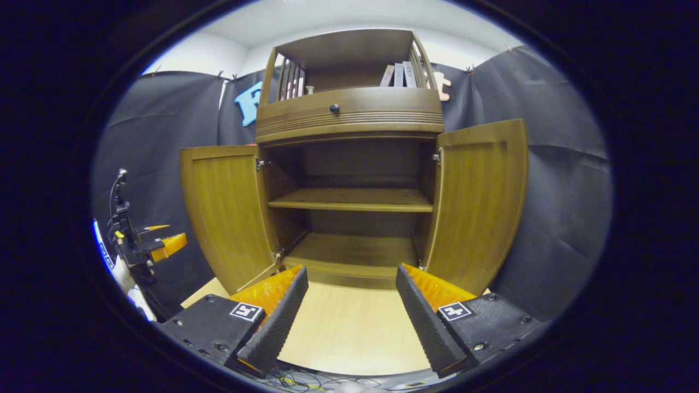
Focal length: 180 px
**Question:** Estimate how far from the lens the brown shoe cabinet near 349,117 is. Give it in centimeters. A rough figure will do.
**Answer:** The depth is 41 cm.

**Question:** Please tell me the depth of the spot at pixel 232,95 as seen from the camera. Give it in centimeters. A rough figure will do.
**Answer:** I'd say 70 cm.

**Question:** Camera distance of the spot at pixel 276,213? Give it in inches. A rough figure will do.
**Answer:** Its depth is about 24 in.

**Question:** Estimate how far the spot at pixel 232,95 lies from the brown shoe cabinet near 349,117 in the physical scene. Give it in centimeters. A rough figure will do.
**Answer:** That's roughly 92 cm.

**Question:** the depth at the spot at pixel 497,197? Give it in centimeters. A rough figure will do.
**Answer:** 20 cm or so.

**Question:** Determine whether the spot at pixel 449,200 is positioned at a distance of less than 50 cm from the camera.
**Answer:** Yes

